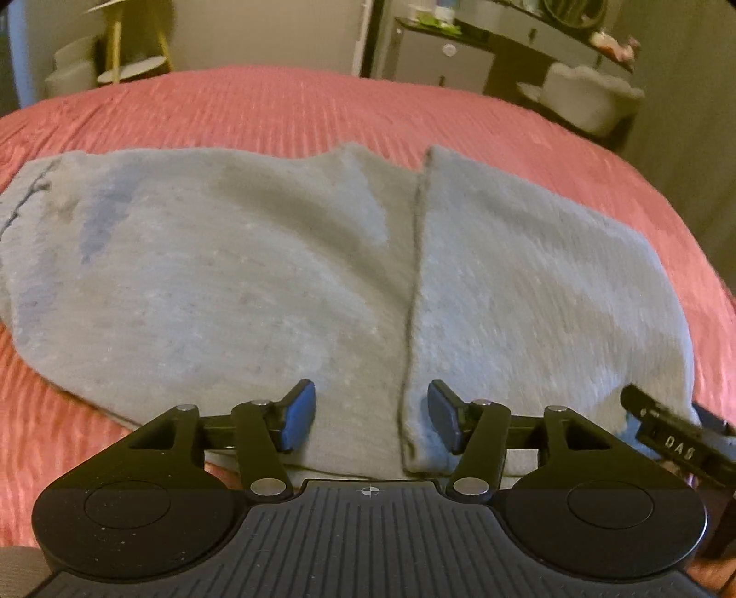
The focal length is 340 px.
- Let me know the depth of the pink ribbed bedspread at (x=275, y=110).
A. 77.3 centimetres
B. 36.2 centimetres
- B
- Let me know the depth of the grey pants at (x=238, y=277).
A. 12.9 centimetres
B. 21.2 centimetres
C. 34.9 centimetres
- B
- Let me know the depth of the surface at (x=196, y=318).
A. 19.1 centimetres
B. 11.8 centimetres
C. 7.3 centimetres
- A
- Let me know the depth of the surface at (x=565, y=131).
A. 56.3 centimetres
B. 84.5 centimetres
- A
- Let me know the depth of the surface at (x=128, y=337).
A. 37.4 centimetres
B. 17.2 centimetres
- B
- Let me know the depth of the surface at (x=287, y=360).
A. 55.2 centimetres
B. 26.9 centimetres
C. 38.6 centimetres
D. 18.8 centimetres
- D
